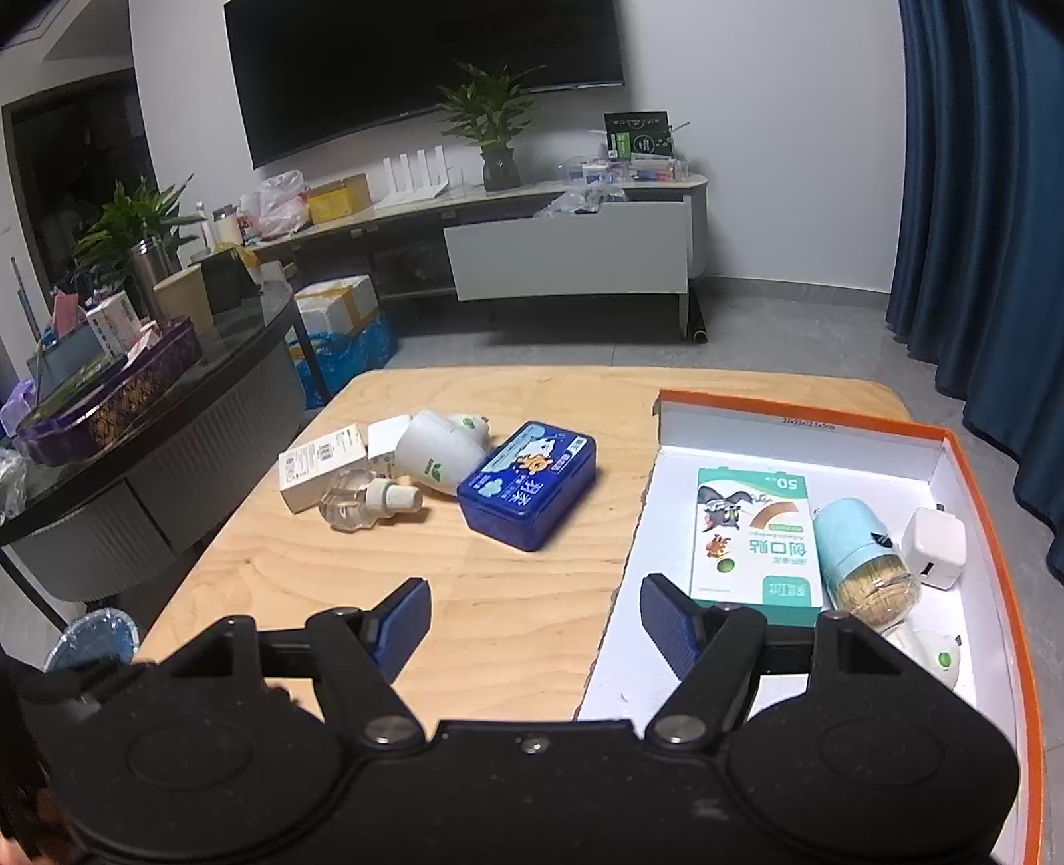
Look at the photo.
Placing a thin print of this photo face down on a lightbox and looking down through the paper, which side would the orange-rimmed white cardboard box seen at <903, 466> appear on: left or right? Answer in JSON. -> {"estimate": "left"}
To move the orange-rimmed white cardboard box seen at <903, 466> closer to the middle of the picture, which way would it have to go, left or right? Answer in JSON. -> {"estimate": "left"}
